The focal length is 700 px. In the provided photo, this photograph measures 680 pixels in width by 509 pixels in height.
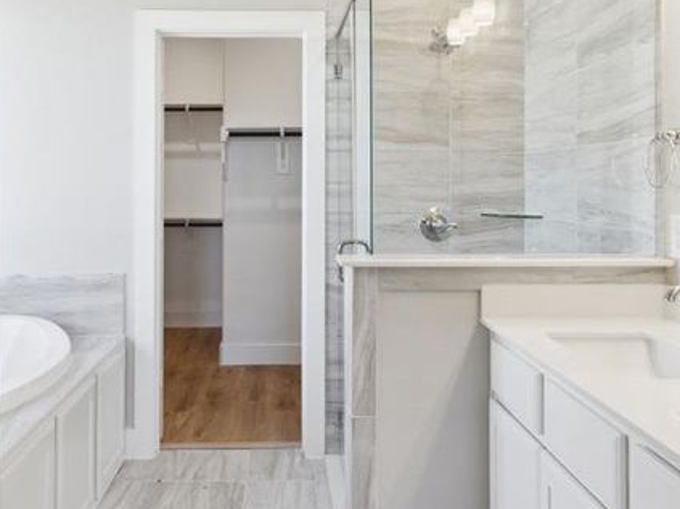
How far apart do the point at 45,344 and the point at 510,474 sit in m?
1.99

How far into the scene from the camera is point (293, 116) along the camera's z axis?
5.05 meters

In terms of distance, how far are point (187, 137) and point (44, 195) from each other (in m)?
2.51

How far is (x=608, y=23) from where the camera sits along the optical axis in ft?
7.79

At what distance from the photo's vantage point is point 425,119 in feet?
8.52

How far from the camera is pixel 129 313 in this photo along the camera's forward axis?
10.7 ft

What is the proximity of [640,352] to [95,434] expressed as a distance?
2.01 m

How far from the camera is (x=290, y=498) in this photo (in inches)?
117

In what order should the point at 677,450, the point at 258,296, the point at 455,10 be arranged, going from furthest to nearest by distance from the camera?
the point at 258,296 > the point at 455,10 > the point at 677,450

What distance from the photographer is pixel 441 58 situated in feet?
8.60

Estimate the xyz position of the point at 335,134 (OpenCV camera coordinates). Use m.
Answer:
(-0.03, -0.56, 3.21)

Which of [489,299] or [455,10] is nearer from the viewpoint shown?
[489,299]

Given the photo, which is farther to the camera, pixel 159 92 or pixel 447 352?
pixel 159 92

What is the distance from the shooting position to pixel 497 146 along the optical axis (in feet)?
9.00

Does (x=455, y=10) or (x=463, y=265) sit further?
(x=455, y=10)

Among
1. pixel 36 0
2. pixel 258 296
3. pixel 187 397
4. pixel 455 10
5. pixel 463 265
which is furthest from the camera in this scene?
pixel 258 296

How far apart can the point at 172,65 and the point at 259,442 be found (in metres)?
3.01

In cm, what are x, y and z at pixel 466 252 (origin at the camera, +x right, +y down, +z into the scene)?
(46, -1, 263)

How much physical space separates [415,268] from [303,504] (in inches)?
52.7

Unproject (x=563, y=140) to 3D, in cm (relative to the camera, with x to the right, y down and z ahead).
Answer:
(83, -44, 267)

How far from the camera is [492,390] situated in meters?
2.10

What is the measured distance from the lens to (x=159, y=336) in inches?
134

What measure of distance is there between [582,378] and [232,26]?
2.33 metres
